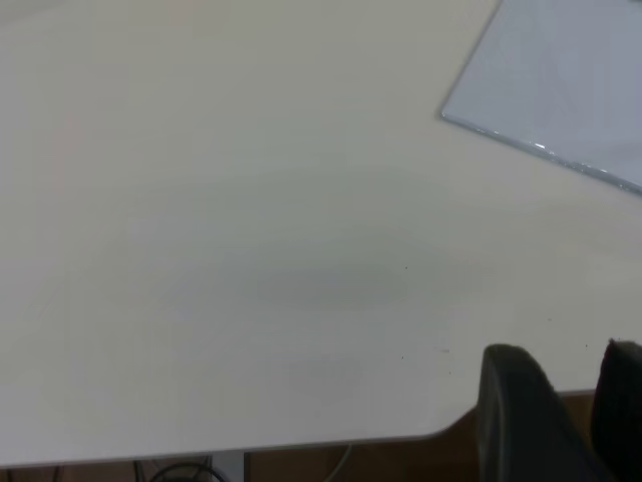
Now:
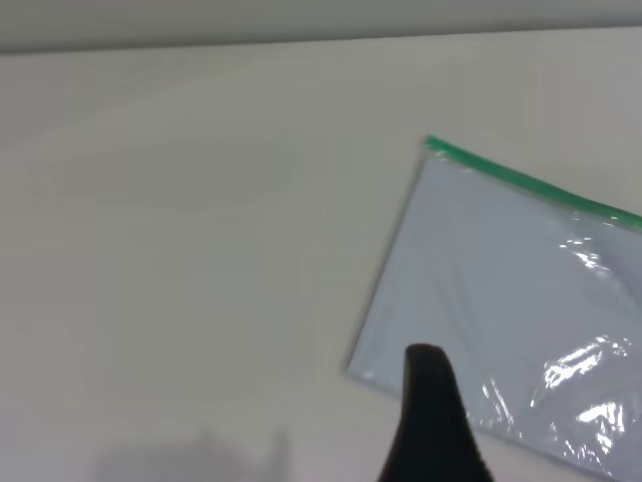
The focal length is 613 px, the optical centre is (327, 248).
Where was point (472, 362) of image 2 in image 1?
[557, 112]
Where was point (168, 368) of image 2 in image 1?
[291, 101]
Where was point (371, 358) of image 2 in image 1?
[462, 105]
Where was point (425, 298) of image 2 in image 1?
[516, 65]
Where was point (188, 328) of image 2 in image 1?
[309, 77]
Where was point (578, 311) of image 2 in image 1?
out of view
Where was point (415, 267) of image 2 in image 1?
[508, 43]
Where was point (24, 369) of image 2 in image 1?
[185, 94]
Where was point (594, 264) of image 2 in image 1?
out of view
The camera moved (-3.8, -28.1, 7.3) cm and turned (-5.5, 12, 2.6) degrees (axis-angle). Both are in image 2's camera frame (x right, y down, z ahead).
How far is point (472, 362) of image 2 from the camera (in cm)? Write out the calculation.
In image 1: (557, 112)
Lens distortion: small
Corrected for the turn = (557, 112) rotated by (5.5, -12, -2.6) degrees = (416, 50)
Disparity in y = 50 − 362 = -312 px
Pixels from centre = 50 − 248 = -198 px
Depth = (focal length × move down − pixels from centre × move ahead) / disparity = (613 × (-28.1) − (-198) × 7.3) / (-312) = (-17225.3 − (-1445.4)) / (-312) = -15779.9 / (-312) = 50.6 cm
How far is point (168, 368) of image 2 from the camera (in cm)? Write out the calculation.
In image 1: (291, 101)
Lens distortion: small
Corrected for the turn = (291, 101) rotated by (5.5, -12, -2.6) degrees = (147, 35)
Disparity in y = 35 − 368 = -333 px
Pixels from centre = 35 − 248 = -213 px
Depth = (focal length × move down − pixels from centre × move ahead) / disparity = (613 × (-28.1) − (-213) × 7.3) / (-333) = (-17225.3 − (-1554.9)) / (-333) = -15670.4 / (-333) = 47.1 cm
